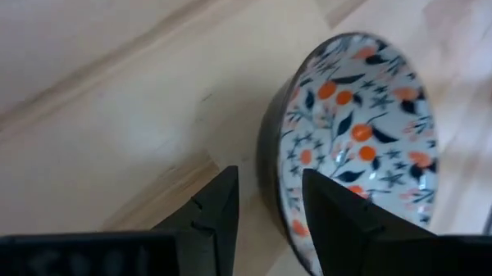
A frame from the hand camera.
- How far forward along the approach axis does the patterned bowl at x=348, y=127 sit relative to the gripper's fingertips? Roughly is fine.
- 0.07 metres forward.
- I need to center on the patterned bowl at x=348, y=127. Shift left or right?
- right
